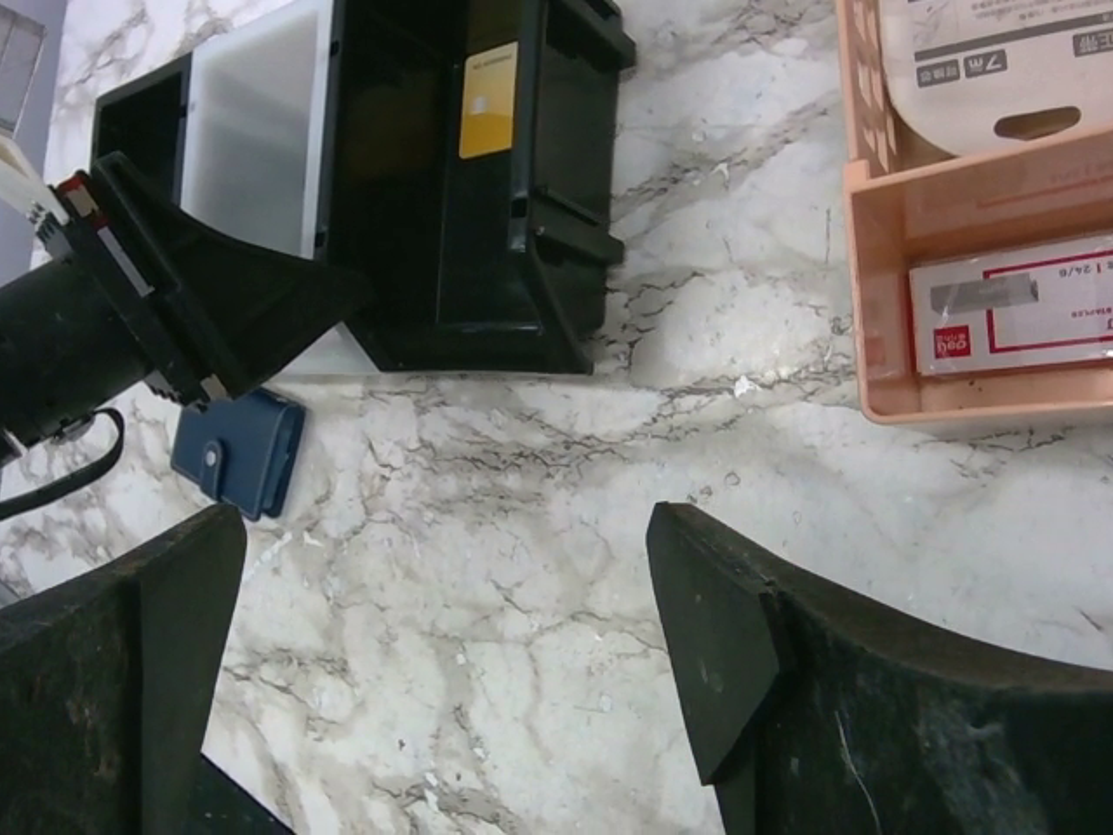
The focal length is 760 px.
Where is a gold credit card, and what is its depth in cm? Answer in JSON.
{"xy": [489, 96], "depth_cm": 36.7}
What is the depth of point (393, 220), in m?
0.37
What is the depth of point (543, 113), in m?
0.28
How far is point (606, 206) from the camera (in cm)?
33.6
